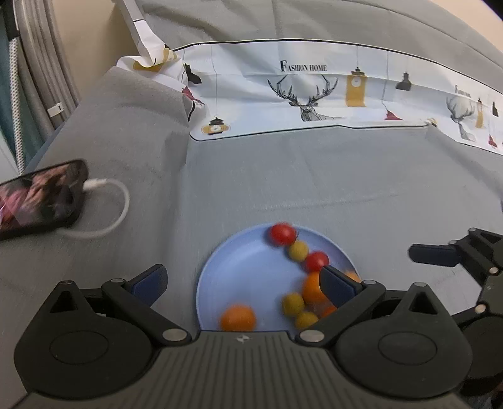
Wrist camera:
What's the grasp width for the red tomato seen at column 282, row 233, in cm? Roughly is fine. around 4 cm
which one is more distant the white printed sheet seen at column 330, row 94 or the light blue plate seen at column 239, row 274 the white printed sheet
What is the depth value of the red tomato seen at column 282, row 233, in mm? around 292 mm
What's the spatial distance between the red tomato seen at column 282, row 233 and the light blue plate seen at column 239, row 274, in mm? around 73 mm
